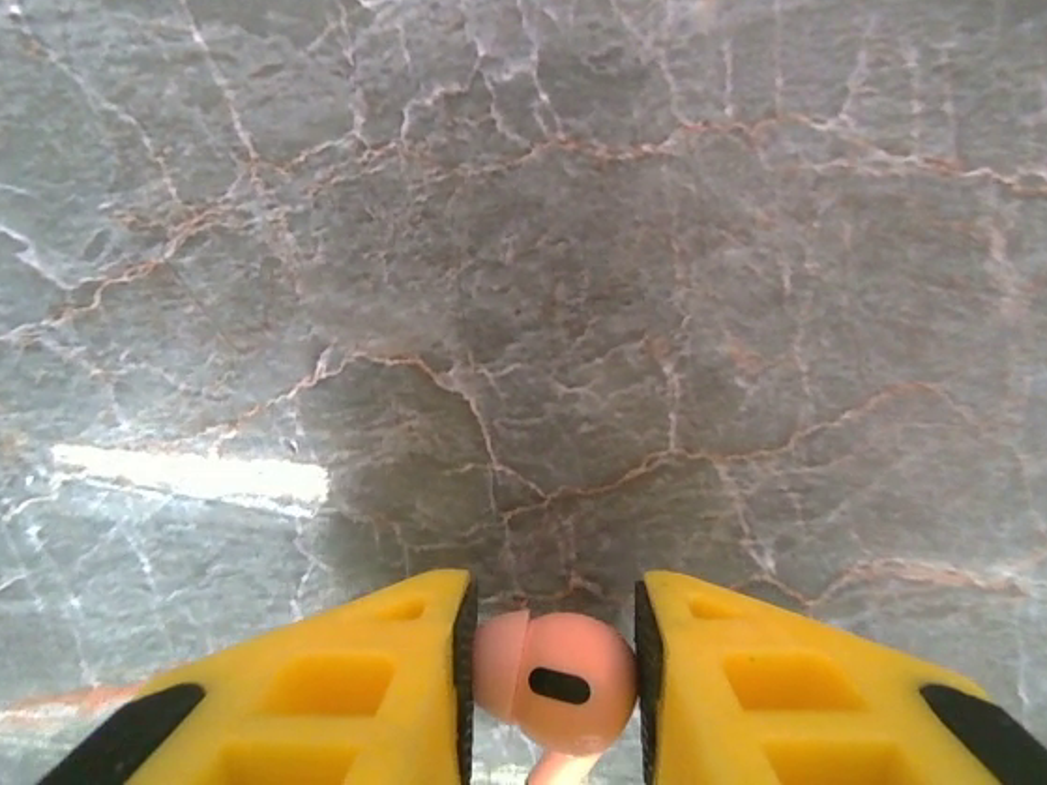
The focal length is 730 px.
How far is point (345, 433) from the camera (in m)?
0.091
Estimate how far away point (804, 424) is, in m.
0.094
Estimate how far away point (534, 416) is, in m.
0.092
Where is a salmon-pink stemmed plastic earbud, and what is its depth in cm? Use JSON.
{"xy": [553, 673], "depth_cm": 8.3}
